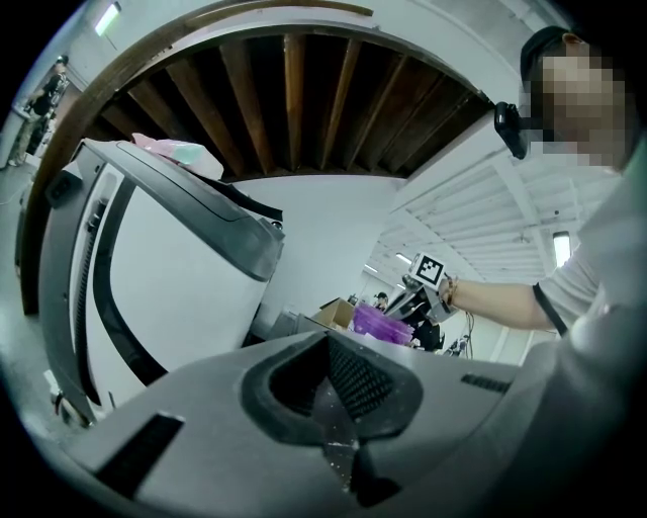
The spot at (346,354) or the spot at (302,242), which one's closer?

The spot at (346,354).

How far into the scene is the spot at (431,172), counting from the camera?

4.0ft.

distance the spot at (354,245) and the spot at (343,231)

0.7ft.

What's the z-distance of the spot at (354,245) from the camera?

5.4ft.

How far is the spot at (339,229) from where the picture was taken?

5.2ft.

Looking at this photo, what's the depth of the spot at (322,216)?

5.1ft.

